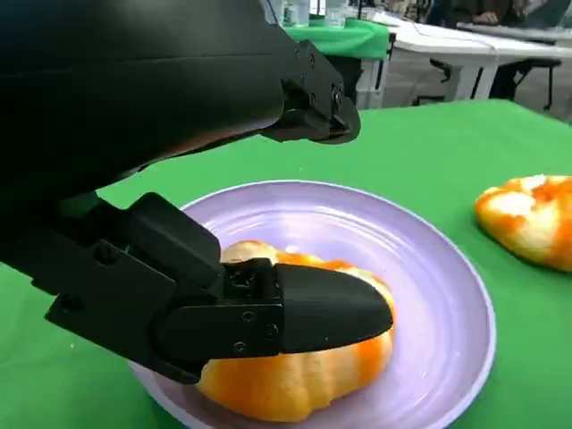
- Okay, point (307,307) versus point (349,189): which one's closer to the camera? Reply in plain English.
- When point (307,307) and point (349,189) are compared by distance to the camera, the closer is point (307,307).
- How far from the camera would you say point (458,314) is? Reply in plain English.
- The camera is separated from point (458,314) by 18.9 cm.
- Find the distance between point (142,336) and the camera. Reply in plain English.
- Measured from the camera, point (142,336) is 8.6 cm away.
- Estimate the camera's range to point (491,119). Reply in plain English.
- The distance from the camera to point (491,119) comes out to 52.5 cm.
- Range to point (335,196)? Reply in plain English.
- The distance from the camera to point (335,196) is 27.6 cm.
- Please tell me the depth of point (119,285) as seen from the camera. Reply in plain English.
- The picture puts point (119,285) at a depth of 8.0 cm.
